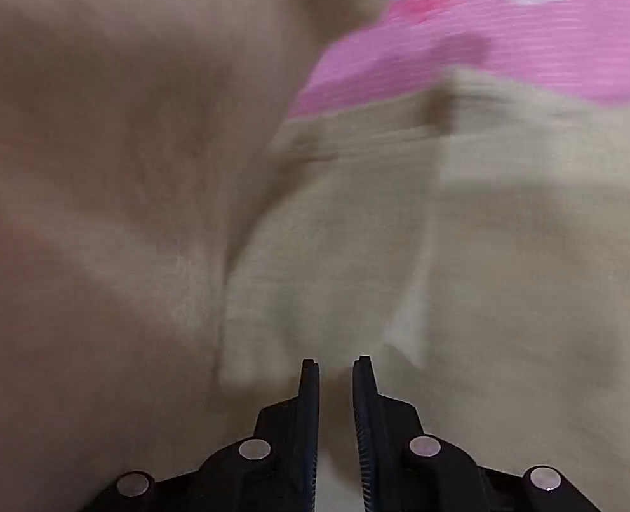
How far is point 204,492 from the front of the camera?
6.2 cm

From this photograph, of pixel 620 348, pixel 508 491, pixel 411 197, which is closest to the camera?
pixel 508 491

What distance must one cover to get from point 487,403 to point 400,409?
2.55 inches

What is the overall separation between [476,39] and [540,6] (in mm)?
50

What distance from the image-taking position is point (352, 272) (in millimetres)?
181

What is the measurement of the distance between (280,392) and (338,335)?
0.040 metres

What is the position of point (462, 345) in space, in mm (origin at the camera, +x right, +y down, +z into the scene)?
(59, 35, 147)

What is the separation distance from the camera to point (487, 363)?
139 mm

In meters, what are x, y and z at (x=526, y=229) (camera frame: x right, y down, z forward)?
(0.087, -0.012, 0.145)

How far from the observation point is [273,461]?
0.243ft

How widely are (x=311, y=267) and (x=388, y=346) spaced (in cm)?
5.5

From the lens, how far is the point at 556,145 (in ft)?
0.480

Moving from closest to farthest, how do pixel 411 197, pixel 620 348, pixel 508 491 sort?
pixel 508 491, pixel 620 348, pixel 411 197

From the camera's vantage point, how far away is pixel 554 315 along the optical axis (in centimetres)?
13.0

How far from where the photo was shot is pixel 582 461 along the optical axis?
0.349 ft

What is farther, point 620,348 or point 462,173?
point 462,173

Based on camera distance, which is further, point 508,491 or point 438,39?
point 438,39

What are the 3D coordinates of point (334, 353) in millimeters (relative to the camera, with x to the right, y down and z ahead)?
(9, 44, 173)

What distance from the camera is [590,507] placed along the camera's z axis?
50 millimetres

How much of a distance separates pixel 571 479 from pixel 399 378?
0.277 ft

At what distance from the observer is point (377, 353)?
0.538 ft

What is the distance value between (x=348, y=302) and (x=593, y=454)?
125mm

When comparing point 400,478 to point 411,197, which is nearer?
point 400,478
